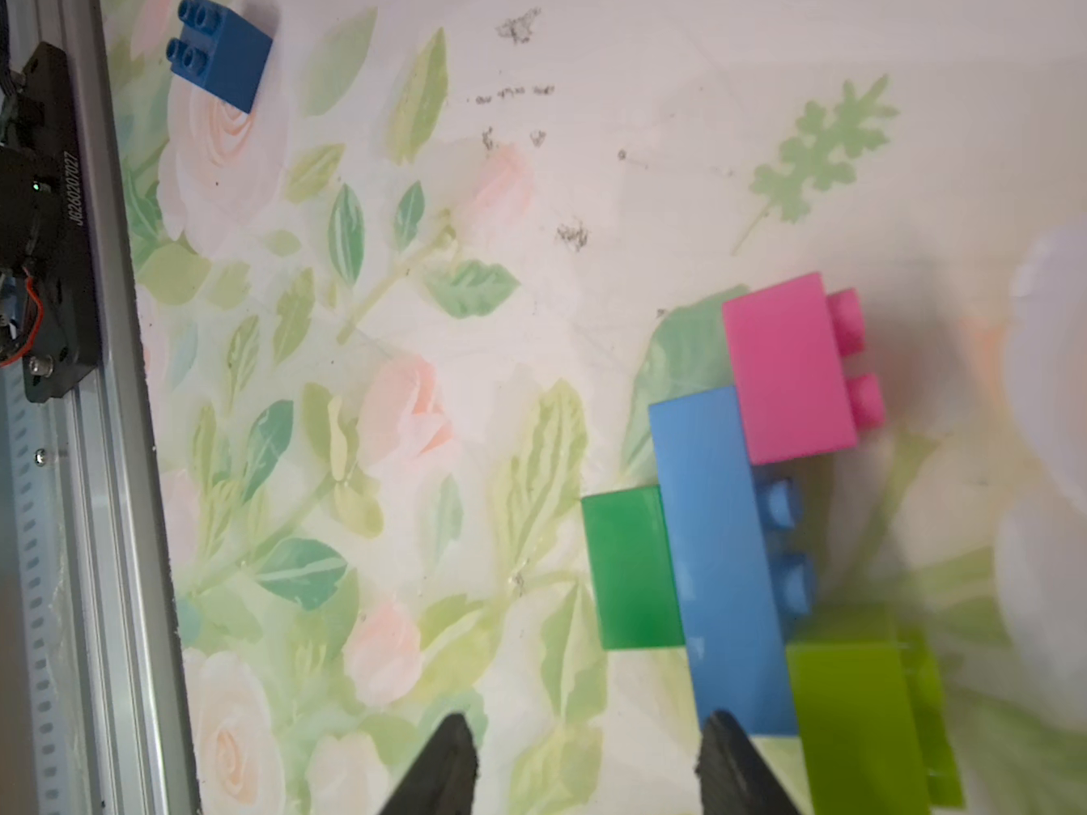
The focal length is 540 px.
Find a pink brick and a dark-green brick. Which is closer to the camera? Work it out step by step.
Pink brick: pixel (789, 369), depth ~ 11.2 cm
Dark-green brick: pixel (631, 566), depth ~ 13.3 cm
Comparison: 11.2 < 13.3
Closer: pink brick
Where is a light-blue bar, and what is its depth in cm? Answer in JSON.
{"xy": [723, 554], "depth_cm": 12.0}
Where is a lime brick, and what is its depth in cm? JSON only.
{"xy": [866, 737], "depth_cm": 10.3}
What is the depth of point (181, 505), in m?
0.271
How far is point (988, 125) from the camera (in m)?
0.125
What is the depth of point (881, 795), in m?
0.102
